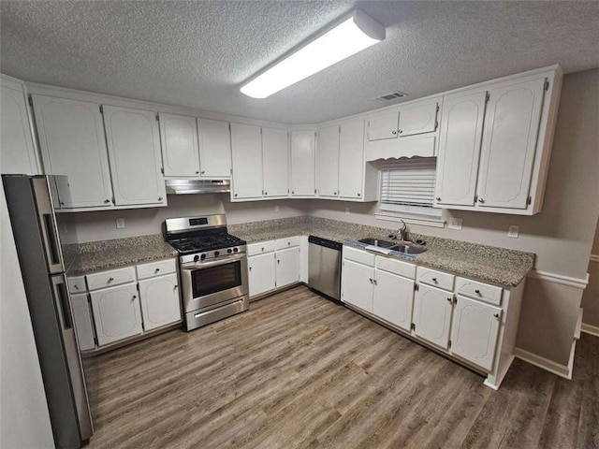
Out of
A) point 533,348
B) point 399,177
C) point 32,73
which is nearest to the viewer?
point 32,73

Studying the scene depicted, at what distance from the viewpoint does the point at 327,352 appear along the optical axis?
8.20 feet

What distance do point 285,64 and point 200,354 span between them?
2.66 m

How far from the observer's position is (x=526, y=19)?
131 cm

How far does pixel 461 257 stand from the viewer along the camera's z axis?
8.14 feet

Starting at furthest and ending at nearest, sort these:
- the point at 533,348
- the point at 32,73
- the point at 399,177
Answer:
the point at 399,177
the point at 533,348
the point at 32,73

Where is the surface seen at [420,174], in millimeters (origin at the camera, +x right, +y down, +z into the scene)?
(1471, -608, 3033)

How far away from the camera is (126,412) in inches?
73.4

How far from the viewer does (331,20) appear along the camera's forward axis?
133 cm

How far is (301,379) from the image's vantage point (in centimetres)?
217

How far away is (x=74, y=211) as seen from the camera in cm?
244

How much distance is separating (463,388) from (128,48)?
3511mm

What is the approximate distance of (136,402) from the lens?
76.6 inches

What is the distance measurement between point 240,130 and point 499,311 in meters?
3.37

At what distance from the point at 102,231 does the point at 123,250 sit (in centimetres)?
30

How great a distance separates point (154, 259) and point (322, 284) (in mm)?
2147

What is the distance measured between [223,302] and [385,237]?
2.25 metres

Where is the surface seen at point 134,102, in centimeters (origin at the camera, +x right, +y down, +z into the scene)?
(-172, -127, 260)

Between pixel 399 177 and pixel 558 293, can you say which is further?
pixel 399 177

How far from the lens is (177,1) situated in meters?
1.18

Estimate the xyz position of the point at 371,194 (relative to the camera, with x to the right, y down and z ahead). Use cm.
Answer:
(97, -41, 339)

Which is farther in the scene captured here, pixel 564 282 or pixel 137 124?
pixel 137 124
